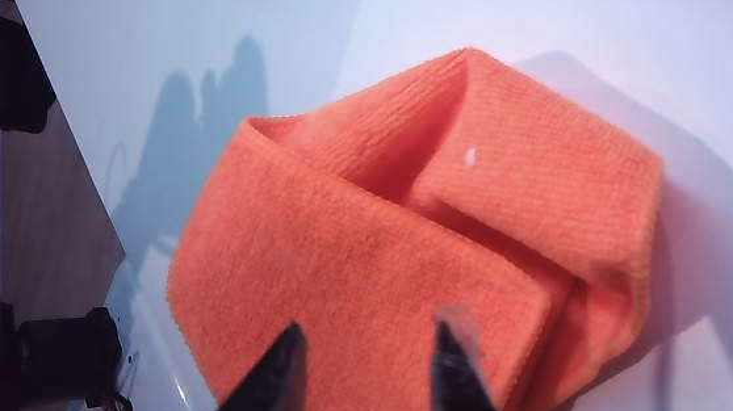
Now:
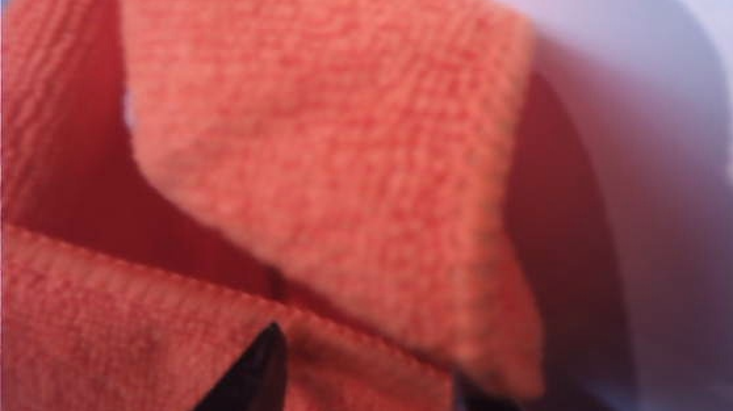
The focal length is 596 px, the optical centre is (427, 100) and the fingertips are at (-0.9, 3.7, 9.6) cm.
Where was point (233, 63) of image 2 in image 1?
[539, 145]
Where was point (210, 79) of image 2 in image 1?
[530, 150]
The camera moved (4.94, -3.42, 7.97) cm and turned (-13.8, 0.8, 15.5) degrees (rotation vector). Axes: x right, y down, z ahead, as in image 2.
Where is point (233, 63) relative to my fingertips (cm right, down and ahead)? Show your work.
Match in image 1: (539, 145)
Lens distortion: small
Without the rotation = (539, 145) rotated by (13.8, -0.8, -15.5) degrees = (521, -29)
Disparity in x = 521 − 233 = 288 px
Pixels from centre = 521 − 427 = 94 px
Depth = (focal length × move right − pixels from centre × move ahead) / disparity = (596 × 4.94 − 94 × 7.97) / 288 = (2944.24 − 749.18) / 288 = 2195.06 / 288 = 7.6 cm
Right of the camera = (x − centre x) × depth / focal length = (233 − 427) × 7.6 / 596 = -2.5 cm
Down from the camera = (y − centre y) × depth / focal length = (63 − 100) × 7.6 / 596 = -0.5 cm
Offset = (right, down, depth) − fingertips = (-2.5, -0.5, 7.6) − (-0.9, 3.7, 9.6) = (-1.6, -4.2, -2.0) cm
Would closing now pinch that exact spot? no
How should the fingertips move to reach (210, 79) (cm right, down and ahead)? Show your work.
Match in image 1: (530, 150)
Lens distortion: small
Without the rotation = (530, 150) rotated by (13.8, -0.8, -15.5) degrees = (513, -21)
Disparity in x = 513 − 210 = 303 px
Pixels from centre = 513 − 427 = 86 px
Depth = (focal length × move right − pixels from centre × move ahead) / disparity = (596 × 4.94 − 86 × 7.97) / 303 = (2944.24 − 685.42) / 303 = 2258.82 / 303 = 7.5 cm
Right of the camera = (x − centre x) × depth / focal length = (210 − 427) × 7.5 / 596 = -2.7 cm
Down from the camera = (y − centre y) × depth / focal length = (79 − 100) × 7.5 / 596 = -0.3 cm
Offset = (right, down, depth) − fingertips = (-2.7, -0.3, 7.5) − (-0.9, 3.7, 9.6) = (-1.8, -4.0, -2.1) cm
Would closing now pinch that exact spot? no
